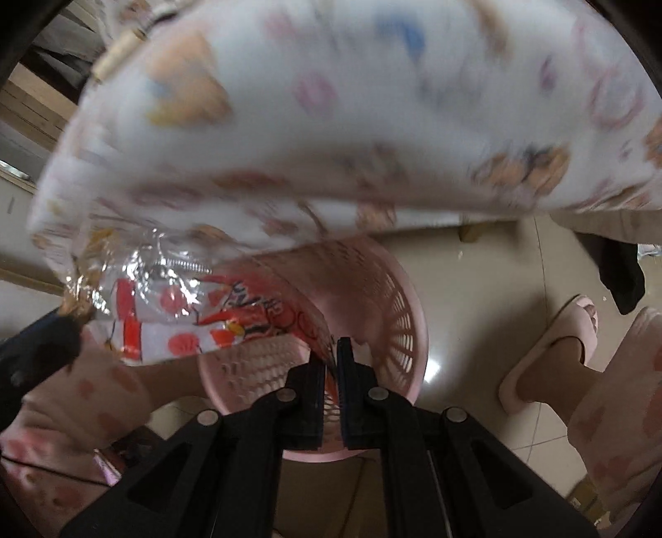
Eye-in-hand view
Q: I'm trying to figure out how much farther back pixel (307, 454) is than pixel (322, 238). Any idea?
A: 40 mm
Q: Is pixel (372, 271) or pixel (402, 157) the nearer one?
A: pixel (402, 157)
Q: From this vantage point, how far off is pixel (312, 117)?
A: 49 mm
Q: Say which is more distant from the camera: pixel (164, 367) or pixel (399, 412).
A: pixel (164, 367)
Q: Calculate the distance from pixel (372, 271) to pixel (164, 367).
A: 385 mm
